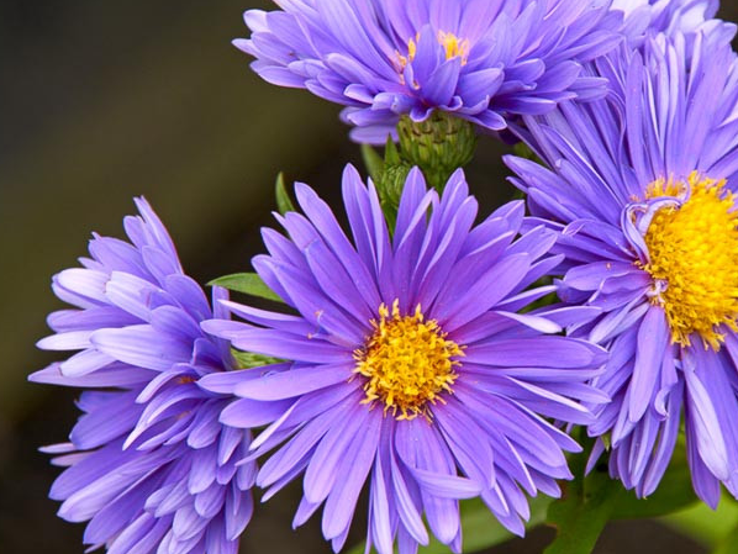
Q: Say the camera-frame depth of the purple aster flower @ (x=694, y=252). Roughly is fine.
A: The purple aster flower @ (x=694, y=252) appears at a camera distance of 14 centimetres.
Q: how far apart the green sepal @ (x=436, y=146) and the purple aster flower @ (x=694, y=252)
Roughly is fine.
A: Straight-line distance, the green sepal @ (x=436, y=146) to the purple aster flower @ (x=694, y=252): 2 centimetres.
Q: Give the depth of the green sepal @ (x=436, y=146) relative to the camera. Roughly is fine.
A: Seen from the camera, the green sepal @ (x=436, y=146) lies at a depth of 13 centimetres.
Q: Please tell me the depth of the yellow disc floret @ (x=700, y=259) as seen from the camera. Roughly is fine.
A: The depth of the yellow disc floret @ (x=700, y=259) is 13 centimetres.
